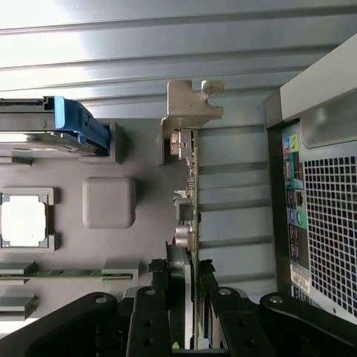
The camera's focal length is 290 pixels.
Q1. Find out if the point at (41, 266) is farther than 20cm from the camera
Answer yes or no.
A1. yes

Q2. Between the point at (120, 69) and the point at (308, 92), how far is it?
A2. Close to 18.8cm.

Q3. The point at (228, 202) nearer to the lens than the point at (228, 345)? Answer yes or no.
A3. no

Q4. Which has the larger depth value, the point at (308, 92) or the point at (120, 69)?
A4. It would be the point at (120, 69).

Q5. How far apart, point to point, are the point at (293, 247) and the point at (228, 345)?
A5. I get 24.1cm.

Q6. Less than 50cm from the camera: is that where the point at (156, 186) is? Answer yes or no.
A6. yes

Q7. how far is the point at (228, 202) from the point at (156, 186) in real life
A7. Estimated: 7.9cm.

